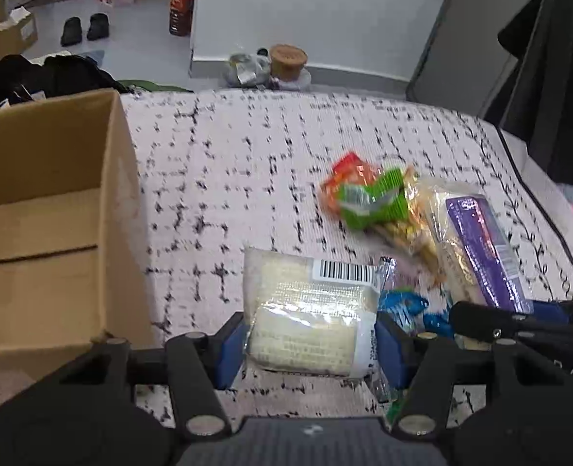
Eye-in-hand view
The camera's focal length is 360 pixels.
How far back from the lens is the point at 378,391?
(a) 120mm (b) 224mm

(b)

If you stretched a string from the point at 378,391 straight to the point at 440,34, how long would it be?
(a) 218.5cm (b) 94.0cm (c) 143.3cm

(c)

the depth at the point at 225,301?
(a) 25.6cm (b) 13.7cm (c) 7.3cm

(a)

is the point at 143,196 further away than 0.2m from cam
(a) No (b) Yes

(b)

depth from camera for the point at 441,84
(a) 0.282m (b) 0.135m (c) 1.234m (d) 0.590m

(c)

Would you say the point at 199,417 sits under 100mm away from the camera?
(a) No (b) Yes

(b)

